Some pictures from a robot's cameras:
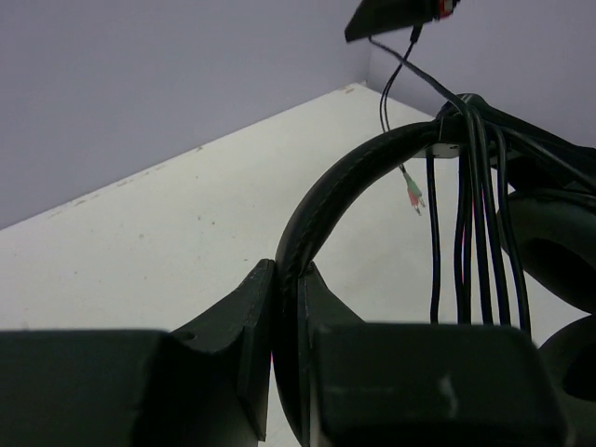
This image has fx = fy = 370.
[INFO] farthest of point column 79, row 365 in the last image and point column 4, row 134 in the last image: Point column 4, row 134 in the last image
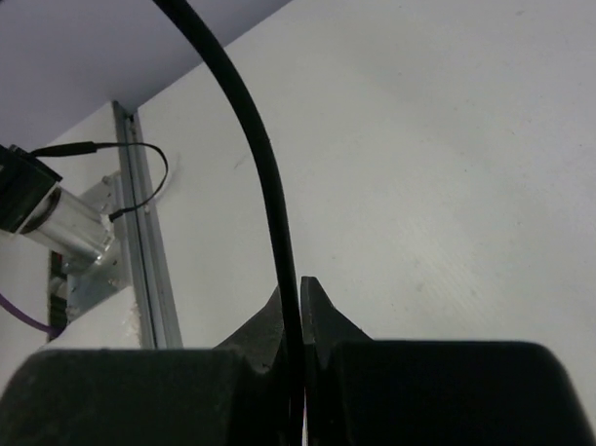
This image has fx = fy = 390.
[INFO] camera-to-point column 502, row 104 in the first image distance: 70.6 cm
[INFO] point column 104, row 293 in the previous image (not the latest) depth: 47.1 cm
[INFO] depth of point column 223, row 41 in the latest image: 63.6 cm
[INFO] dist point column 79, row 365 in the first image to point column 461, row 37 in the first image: 85.3 cm
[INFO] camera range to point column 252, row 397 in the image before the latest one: 7.8 cm
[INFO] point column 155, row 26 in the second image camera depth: 58.9 cm
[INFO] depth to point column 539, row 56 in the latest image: 35.1 cm
